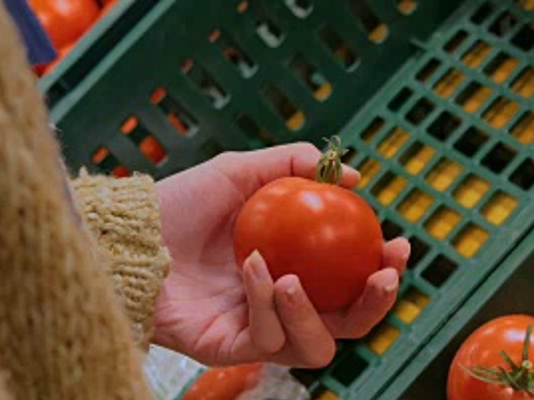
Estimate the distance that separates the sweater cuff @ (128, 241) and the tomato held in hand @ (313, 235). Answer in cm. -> 11
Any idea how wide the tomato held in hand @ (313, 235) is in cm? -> 7
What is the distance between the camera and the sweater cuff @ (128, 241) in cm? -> 101
